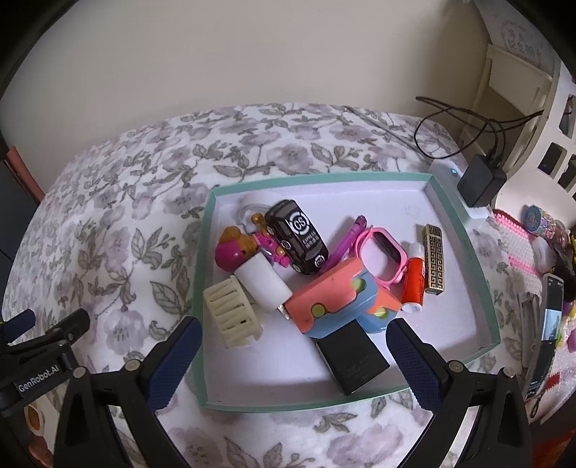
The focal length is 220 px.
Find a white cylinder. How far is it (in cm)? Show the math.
Pixel: (262, 281)
Edges: (246, 262), (281, 306)
Apparent span = √((281 - 246)² + (306 - 262)²) = 56 px
Actual span ≈ 4.2 cm
Distance from the camera = focal length × actual span / apparent span = 220 × 4.2 / 56 = 16.5 cm
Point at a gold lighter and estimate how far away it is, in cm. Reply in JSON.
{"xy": [433, 261], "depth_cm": 19.8}
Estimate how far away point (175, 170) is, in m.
0.320
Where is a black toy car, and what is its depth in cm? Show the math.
Pixel: (296, 235)
Edges: (282, 247), (314, 226)
Apparent span = √((314 - 282)² + (247 - 226)²) = 38 px
Actual span ≈ 3.3 cm
Distance from the camera = focal length × actual span / apparent span = 220 × 3.3 / 38 = 19.1 cm
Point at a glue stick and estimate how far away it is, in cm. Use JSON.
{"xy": [413, 277], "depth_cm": 18.3}
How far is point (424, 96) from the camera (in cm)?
34.9
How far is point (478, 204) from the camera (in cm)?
20.9
